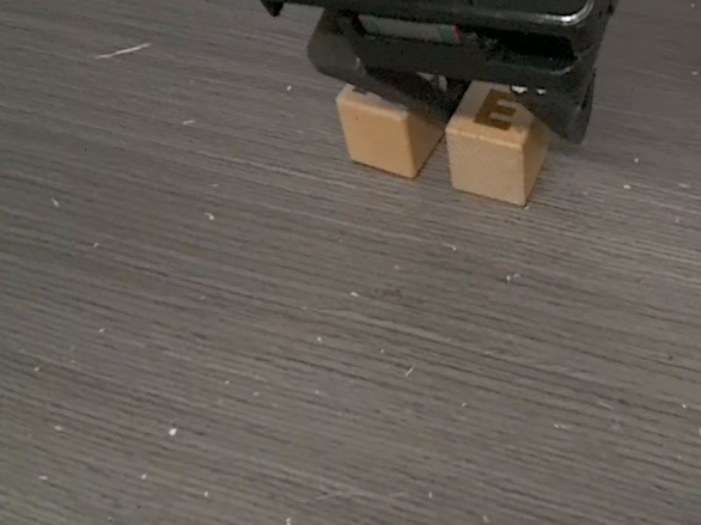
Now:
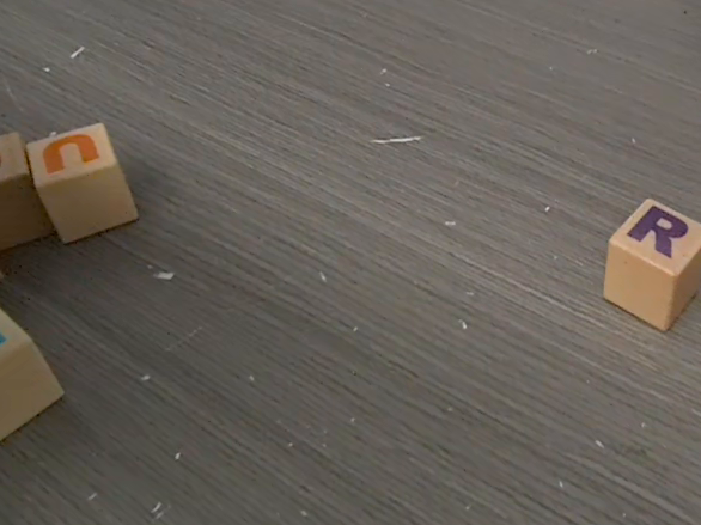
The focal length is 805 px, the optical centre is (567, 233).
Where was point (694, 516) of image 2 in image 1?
[448, 336]
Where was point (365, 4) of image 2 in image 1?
out of view
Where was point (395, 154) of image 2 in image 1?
[121, 67]
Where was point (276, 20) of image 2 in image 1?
out of view
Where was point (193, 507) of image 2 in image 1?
out of view
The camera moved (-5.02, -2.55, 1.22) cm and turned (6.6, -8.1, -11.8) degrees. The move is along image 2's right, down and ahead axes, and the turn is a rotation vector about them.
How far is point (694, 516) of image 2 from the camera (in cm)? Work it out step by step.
In image 1: (448, 336)
Lens distortion: small, but non-square pixels can throw off triangulation
Depth by eye ≈ 25.2 cm
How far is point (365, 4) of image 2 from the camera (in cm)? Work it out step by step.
In image 1: out of view, so can't triangulate
Depth by eye ≈ 47.1 cm
